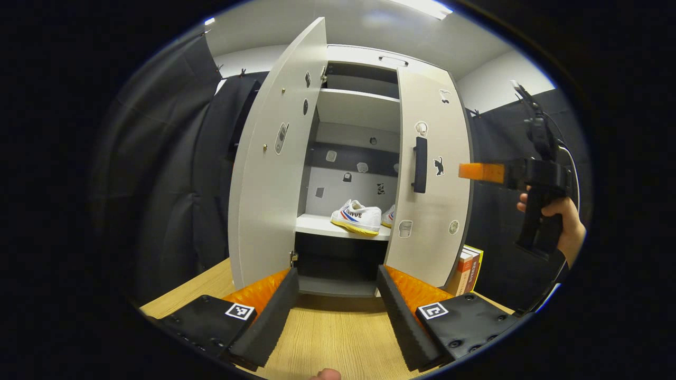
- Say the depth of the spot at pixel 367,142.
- 69.7 cm
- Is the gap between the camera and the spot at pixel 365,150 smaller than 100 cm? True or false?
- true
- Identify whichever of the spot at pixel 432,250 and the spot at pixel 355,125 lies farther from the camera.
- the spot at pixel 355,125
